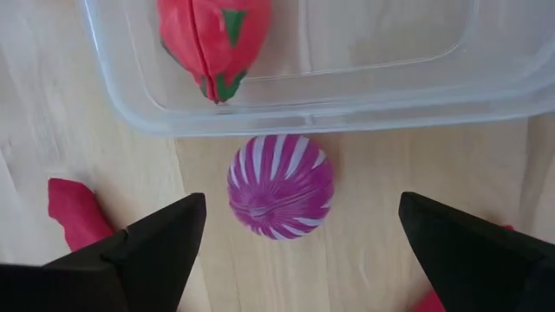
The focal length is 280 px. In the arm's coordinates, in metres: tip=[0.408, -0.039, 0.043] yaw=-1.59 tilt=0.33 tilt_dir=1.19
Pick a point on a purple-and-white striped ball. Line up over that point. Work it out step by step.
Purple-and-white striped ball: at (280, 174)
Spot straight below the gripper: (312, 196)
Offset right in the image ≈ -0.013 m
Offset up in the image ≈ 0.009 m
Image right, in the arm's axes = (cos(yaw), sin(yaw)) = (cos(-1.59), sin(-1.59)) = (-0.019, -1.000)
Image up, in the arm's axes = (-sin(yaw), cos(yaw)) = (1.000, -0.019)
Move = offset right * image right + offset up * image up = -0.013 * (-0.019, -1.000) + 0.009 * (1.000, -0.019) = (0.009, 0.013) m
Target = tip + move = (0.408, -0.039) + (0.009, 0.013) = (0.417, -0.026) m
Distance to move = sqrt(0.009^2 + 0.013^2) = 0.016 m
Lined up to begin with (within 0.02 m)? 0.016 < 0.02, so yes
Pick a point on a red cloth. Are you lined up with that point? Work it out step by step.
Red cloth: at (74, 209)
Spot straight below the gripper: (312, 196)
Offset right in the image ≈ -0.187 m
Offset up in the image ≈ -0.043 m
Image right, in the arm's axes = (cos(yaw), sin(yaw)) = (cos(-1.59), sin(-1.59)) = (-0.019, -1.000)
Image up, in the arm's axes = (-sin(yaw), cos(yaw)) = (1.000, -0.019)
Move = offset right * image right + offset up * image up = -0.187 * (-0.019, -1.000) + (-0.043) * (1.000, -0.019) = (-0.039, 0.188) m
Target = tip + move = (0.408, -0.039) + (-0.039, 0.188) = (0.369, 0.149) m
Distance to move = sqrt((-0.039)^2 + 0.188^2) = 0.192 m
Lined up (within 0.02 m)? 0.192 >= 0.02, so no
